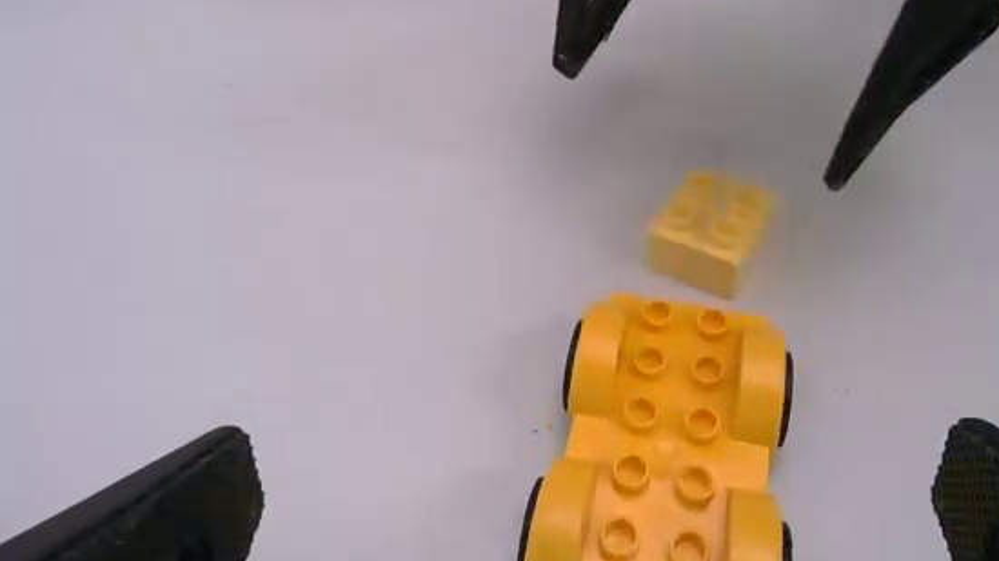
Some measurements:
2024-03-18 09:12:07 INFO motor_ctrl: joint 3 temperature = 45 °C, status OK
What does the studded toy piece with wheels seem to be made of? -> Hard plastic
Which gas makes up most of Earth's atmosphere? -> Nitrogen
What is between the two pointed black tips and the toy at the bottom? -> It is a small yellow toy building brick with studs on top.
I need to line up with the block near <711, 231>. How far sideways in millimeters? Return JSON. Count right as positive. -> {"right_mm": 37}
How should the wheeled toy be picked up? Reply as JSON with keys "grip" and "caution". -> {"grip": "hold it across both sides of the body", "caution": "it may roll on its wheels"}
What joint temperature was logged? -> The logged temperature of joint 3 was 45 °C.
